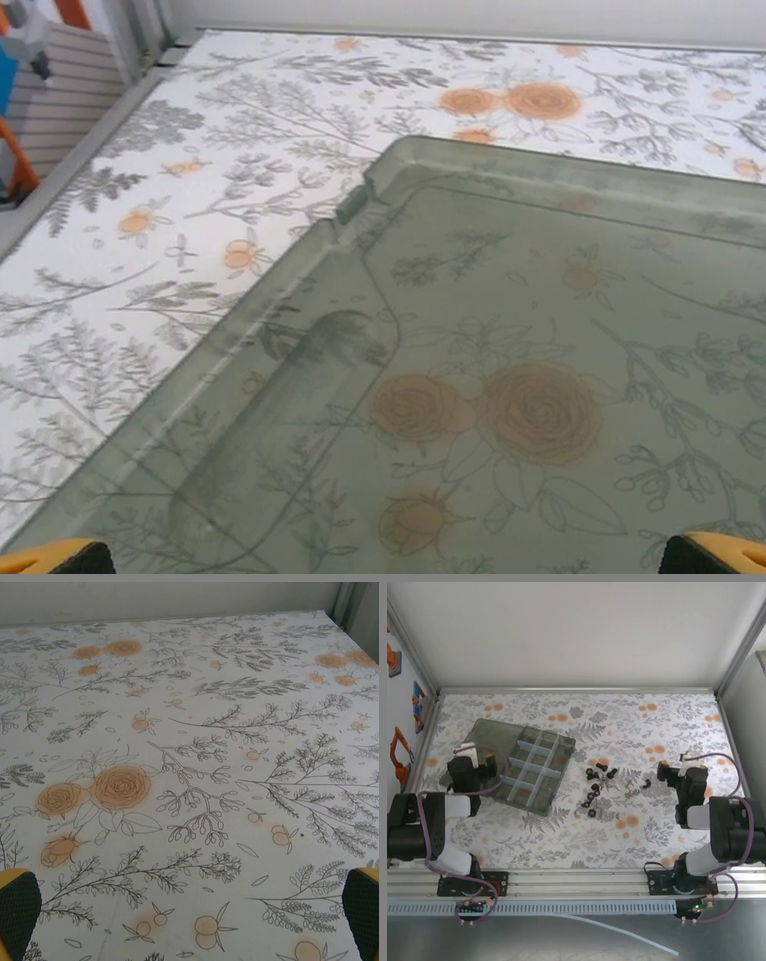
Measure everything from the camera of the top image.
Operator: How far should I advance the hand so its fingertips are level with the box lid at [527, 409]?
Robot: about 3.7 inches
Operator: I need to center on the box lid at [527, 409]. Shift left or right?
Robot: right
